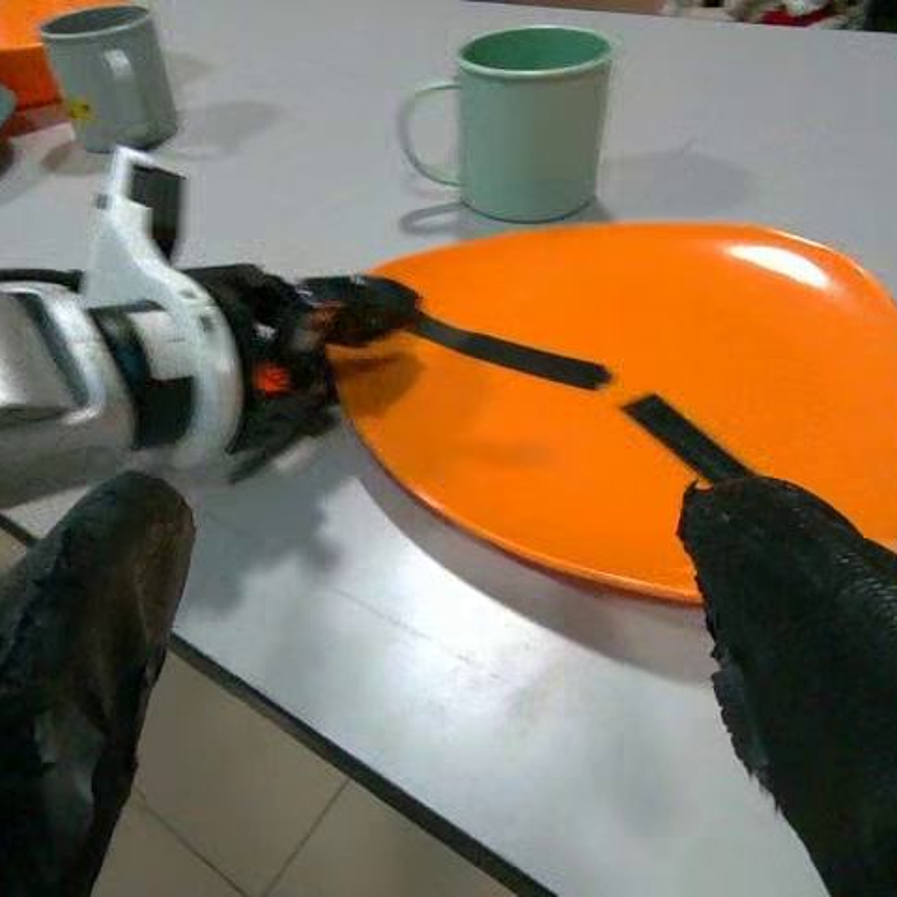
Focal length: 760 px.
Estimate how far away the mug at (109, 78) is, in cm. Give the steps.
True span ~ 7.0 cm
Opposite edges: (63, 91), (164, 64)
Apparent span = sqrt((164 - 63)**2 + (91 - 64)**2) = 105 px
Distance = focal length * true span / apparent span = 760 * 7.0 / 105 = 50.7 cm
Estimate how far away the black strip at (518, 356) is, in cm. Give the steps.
True span ~ 8.5 cm
Opposite edges: (412, 325), (608, 382)
Apparent span = sqrt((608 - 412)**2 + (382 - 325)**2) = 204 px
Distance = focal length * true span / apparent span = 760 * 8.5 / 204 = 31.7 cm
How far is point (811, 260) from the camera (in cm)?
33.8
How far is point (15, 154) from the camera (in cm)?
55.6
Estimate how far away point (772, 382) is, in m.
0.296
